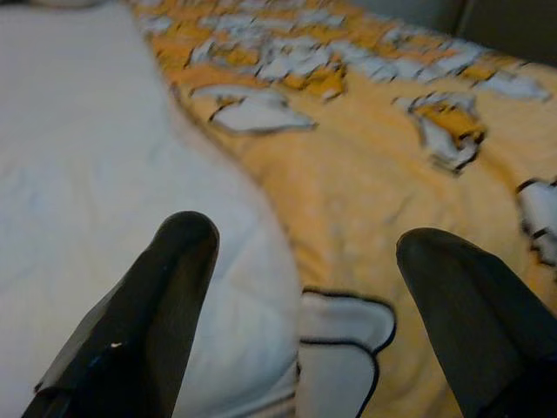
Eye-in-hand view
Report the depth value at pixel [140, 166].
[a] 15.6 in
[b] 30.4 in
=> a
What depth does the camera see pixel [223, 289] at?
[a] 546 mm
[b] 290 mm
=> b
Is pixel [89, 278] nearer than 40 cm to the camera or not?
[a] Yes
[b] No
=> a
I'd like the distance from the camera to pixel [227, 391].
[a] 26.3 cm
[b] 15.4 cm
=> a
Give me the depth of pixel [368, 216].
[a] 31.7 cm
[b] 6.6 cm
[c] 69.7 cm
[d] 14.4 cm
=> a
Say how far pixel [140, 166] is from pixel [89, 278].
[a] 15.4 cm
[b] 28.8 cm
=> a
